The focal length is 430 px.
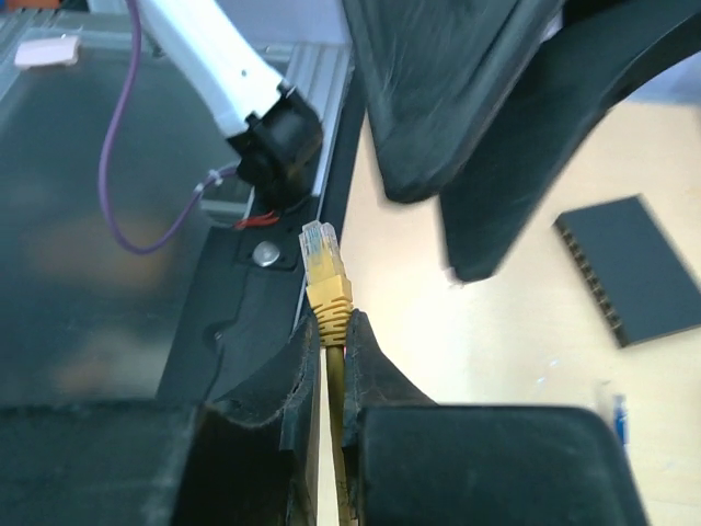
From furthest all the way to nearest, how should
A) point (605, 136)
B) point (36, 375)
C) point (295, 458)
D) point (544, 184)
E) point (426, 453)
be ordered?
point (605, 136)
point (36, 375)
point (544, 184)
point (295, 458)
point (426, 453)

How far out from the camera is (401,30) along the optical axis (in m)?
0.081

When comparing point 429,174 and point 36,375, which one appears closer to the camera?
point 429,174

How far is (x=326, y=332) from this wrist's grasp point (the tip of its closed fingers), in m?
0.024

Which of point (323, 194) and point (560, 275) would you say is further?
point (323, 194)

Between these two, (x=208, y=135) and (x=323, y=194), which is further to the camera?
(x=208, y=135)

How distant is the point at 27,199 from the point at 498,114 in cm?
62.2

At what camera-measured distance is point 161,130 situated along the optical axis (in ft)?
1.957

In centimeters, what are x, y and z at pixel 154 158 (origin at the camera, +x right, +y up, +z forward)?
(-26.5, 14.4, 57.6)

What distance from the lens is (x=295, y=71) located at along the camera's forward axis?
0.640m

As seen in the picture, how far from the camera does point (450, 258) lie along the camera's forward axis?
13.4 centimetres

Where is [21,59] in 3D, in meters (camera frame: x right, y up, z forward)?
(-0.505, 0.314, 0.652)

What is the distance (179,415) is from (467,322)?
0.449 m

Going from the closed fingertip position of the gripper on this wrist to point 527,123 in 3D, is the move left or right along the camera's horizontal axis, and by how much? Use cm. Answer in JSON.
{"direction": "right", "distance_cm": 5.8}

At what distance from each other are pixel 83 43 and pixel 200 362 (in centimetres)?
58.0

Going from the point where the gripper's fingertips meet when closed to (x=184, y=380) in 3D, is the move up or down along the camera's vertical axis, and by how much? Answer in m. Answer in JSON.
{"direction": "down", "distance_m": 0.098}

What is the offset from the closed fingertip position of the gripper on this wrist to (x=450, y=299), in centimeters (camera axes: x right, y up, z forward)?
(11.1, -1.7, 32.2)

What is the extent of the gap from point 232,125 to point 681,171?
21.38 inches

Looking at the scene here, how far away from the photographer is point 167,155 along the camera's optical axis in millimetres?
577

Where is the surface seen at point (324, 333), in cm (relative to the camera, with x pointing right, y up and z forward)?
(-0.8, -1.9, 12.5)

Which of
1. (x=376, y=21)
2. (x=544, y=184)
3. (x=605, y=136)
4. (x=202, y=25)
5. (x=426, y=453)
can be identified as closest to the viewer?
(x=426, y=453)

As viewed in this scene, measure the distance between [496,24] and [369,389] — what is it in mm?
72

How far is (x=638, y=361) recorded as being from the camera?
1.425ft

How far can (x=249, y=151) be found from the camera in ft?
1.387

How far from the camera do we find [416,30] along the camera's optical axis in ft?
0.261

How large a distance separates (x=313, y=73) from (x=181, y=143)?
21.7 centimetres

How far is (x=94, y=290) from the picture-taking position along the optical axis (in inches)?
19.23
